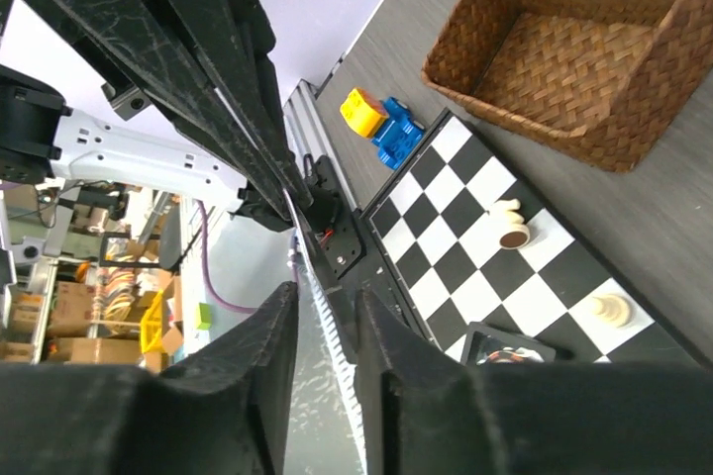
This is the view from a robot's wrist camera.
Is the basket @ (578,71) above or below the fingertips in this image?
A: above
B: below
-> A
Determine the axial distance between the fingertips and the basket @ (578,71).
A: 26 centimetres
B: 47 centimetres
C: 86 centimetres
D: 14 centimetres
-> A
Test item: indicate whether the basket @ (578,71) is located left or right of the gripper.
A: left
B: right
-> B
